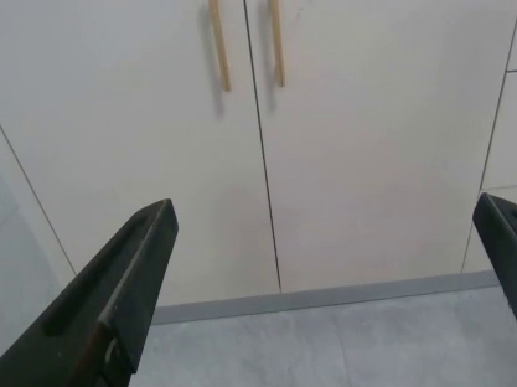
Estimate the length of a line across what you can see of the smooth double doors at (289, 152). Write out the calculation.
Real size ≈ 81.2 cm
Edges: (15, 152), (485, 152)
Size in the image = 485 - 15 = 470 px
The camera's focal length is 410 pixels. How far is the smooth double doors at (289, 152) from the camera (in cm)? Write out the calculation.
Depth = focal length · real size / size in the image = 410 · 81.2 / 470 = 70.8 cm
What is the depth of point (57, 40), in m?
0.562
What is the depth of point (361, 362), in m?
0.902
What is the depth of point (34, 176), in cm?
67.3
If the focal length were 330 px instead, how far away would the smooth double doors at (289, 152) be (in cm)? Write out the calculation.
Depth = focal length · real size / size in the image = 330 · 81.2 / 470 = 57.0 cm
